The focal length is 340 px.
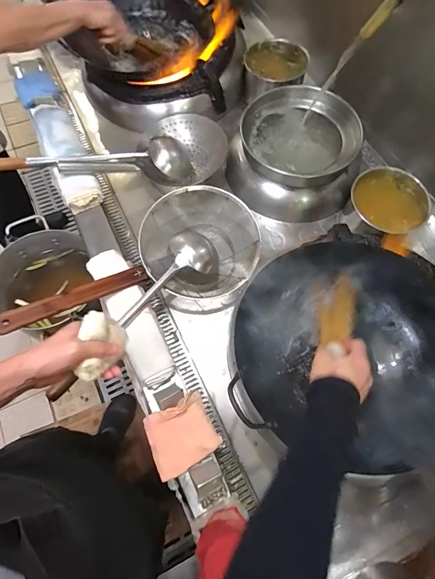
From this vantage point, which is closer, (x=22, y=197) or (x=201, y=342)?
(x=201, y=342)

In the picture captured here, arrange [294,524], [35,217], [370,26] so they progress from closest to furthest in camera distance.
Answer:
[294,524] < [370,26] < [35,217]

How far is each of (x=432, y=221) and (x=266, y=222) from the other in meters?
0.467

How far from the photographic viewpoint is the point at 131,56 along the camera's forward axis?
3.381 ft

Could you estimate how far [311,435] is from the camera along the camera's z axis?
444 mm

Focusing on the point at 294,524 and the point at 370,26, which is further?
the point at 370,26

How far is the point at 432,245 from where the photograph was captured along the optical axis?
0.926 m

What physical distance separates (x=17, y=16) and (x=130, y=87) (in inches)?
13.44

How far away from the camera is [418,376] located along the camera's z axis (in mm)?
619

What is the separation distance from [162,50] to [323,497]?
3.934 feet

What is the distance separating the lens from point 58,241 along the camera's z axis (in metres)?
1.021

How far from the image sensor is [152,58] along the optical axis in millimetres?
1032

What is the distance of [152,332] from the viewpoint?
2.404 feet

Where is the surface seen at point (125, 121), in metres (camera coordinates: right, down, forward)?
(-0.301, -0.549, 1.097)

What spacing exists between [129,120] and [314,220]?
2.220 ft

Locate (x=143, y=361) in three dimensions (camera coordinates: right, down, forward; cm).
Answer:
(-15.2, 14.7, 68.9)

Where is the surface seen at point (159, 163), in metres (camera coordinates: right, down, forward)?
(-0.159, -0.344, 0.914)

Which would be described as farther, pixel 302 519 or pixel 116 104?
pixel 116 104

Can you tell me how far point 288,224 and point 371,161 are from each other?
0.349 m

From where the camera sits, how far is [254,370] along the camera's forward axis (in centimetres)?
64.5

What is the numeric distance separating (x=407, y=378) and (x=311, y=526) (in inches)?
14.46

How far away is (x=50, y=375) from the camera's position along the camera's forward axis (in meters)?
0.491

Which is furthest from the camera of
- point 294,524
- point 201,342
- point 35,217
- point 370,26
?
point 35,217
